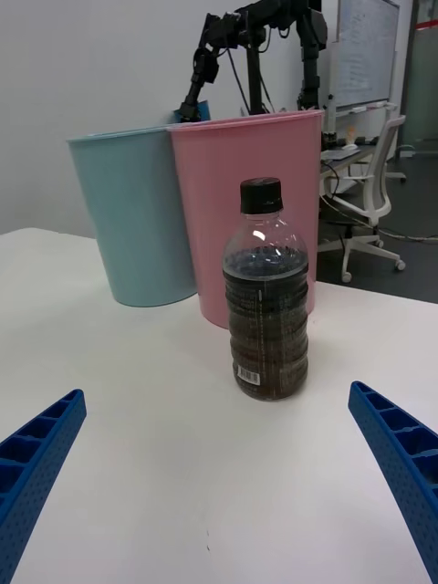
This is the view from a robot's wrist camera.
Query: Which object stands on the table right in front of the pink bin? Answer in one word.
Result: Bottle
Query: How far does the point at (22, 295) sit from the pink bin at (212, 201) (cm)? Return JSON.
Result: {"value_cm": 39.3}
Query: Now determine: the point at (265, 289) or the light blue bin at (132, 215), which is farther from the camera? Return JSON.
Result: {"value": "light blue bin at (132, 215)"}
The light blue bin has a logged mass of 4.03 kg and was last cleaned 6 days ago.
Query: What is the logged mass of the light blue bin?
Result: The light blue bin has a logged mass of 4.03 kg.
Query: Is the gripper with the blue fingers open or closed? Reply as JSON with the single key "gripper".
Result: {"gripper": "open"}
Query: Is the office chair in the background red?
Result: No, it's white.
